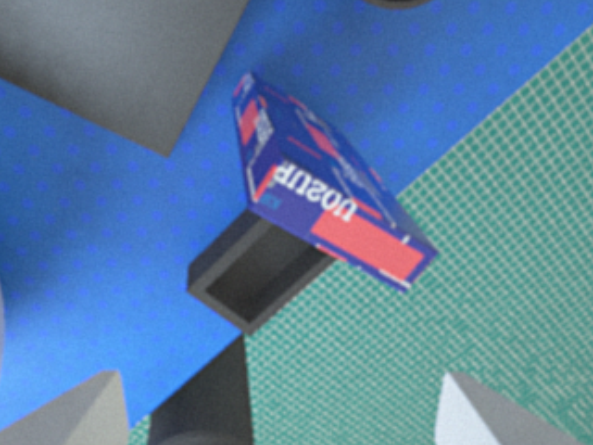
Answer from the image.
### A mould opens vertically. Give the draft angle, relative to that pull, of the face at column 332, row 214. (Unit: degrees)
90°

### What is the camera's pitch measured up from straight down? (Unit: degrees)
27°

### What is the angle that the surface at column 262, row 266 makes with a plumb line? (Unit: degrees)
90°

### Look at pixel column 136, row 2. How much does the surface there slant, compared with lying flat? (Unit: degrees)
21°

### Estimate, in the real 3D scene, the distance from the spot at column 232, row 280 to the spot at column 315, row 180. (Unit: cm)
19 centimetres

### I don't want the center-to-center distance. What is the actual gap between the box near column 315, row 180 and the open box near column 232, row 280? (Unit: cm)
2 centimetres

